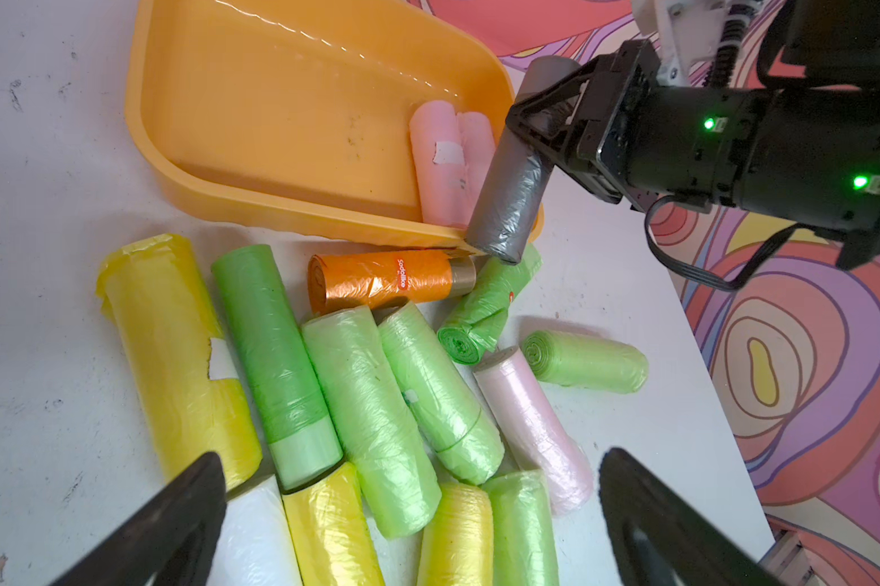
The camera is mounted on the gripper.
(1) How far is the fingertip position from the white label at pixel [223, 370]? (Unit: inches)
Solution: 6.5 in
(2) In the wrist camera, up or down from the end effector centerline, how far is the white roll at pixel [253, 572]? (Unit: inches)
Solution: 5.5 in down
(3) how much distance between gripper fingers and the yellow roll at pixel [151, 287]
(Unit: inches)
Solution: 7.5 in
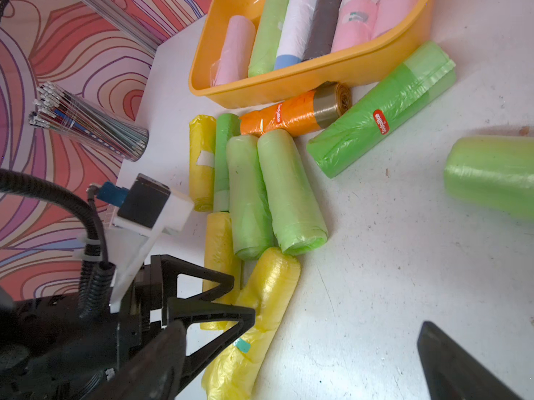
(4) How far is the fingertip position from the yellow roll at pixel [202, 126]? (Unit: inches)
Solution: 14.7 in
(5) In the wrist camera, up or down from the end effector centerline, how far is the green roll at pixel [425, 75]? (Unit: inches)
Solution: 3.2 in up
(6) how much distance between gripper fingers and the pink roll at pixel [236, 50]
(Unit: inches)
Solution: 16.7 in
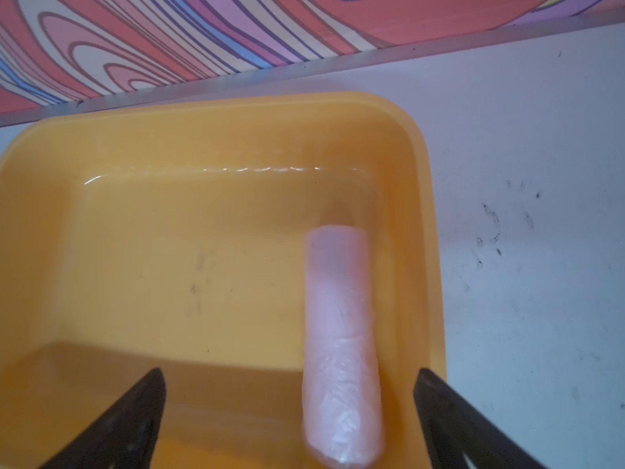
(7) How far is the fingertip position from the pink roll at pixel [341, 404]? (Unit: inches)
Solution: 3.5 in
